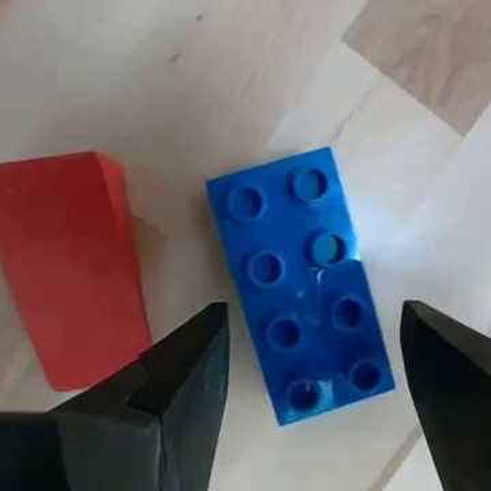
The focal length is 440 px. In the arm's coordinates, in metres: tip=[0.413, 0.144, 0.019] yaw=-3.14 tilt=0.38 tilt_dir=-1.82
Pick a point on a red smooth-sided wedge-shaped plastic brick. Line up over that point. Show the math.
Red smooth-sided wedge-shaped plastic brick: pixel (63, 266)
Spot straight below the gripper: (313, 323)
Offset right in the picture ~ -0.060 m
Offset up in the picture ~ 0.013 m
Picture right, in the arm's axes = (cos(yaw), sin(yaw)) = (cos(-3.14), sin(-3.14)) = (-1.000, -0.002)
Picture up, in the arm's axes = (-sin(yaw), cos(yaw)) = (0.002, -1.000)
Move = offset right * picture right + offset up * picture up = -0.060 * (-1.000, -0.002) + 0.013 * (0.002, -1.000) = (0.060, -0.013) m
Target = tip + move = (0.413, 0.144) + (0.060, -0.013) = (0.473, 0.131) m
Length of the move = sqrt(0.060**2 + (-0.013)**2) = 0.061 m
Lined up to begin with (within 0.02 m)? 0.061 >= 0.02, so no
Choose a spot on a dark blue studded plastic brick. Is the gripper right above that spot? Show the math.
Dark blue studded plastic brick: pixel (300, 285)
Spot straight below the gripper: (313, 323)
Offset right in the picture ~ -0.004 m
Offset up in the picture ~ 0.009 m
Picture right, in the arm's axes = (cos(yaw), sin(yaw)) = (cos(-3.14), sin(-3.14)) = (-1.000, -0.002)
Picture up, in the arm's axes = (-sin(yaw), cos(yaw)) = (0.002, -1.000)
Move = offset right * picture right + offset up * picture up = -0.004 * (-1.000, -0.002) + 0.009 * (0.002, -1.000) = (0.004, -0.009) m
Target = tip + move = (0.413, 0.144) + (0.004, -0.009) = (0.417, 0.135) m
Length of the move = sqrt(0.004**2 + (-0.009)**2) = 0.010 m
Lined up (within 0.02 m)? 0.010 < 0.02, so yes
